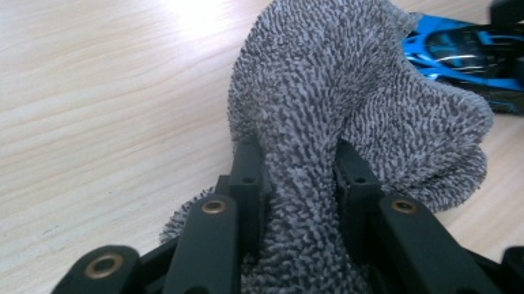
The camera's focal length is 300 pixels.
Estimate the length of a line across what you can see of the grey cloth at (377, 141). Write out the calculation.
Real span ≈ 7.1 cm
Edges: (259, 141), (479, 141)
Span in the image = 479 - 259 = 220 px
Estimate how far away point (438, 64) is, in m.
0.177
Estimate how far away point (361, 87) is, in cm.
9.3
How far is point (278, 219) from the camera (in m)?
0.075
